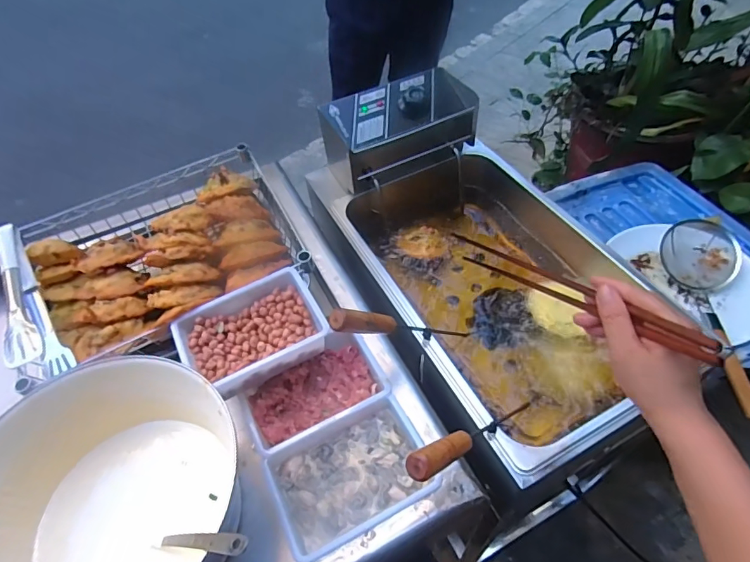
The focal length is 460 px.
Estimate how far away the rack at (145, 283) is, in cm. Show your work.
Edge pixels: (24, 363), (309, 255)
True size: about 46.2 cm
Size in the image = sqrt((309 - 24)^2 + (363 - 255)^2) = 305 px
Distance = focal length * true size / size in the image = 460 * 46.2 / 305 = 69.7 cm
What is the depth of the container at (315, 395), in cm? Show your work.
Edge pixels: (253, 422), (369, 363)
True size: about 16.6 cm
Size in the image = sqrt((369 - 253)^2 + (422 - 363)^2) = 130 px
Distance = focal length * true size / size in the image = 460 * 16.6 / 130 = 58.7 cm
